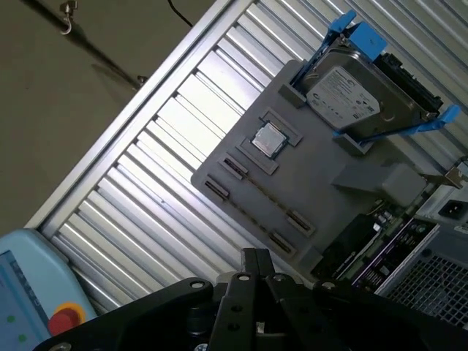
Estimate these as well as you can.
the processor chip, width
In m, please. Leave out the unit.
0.036
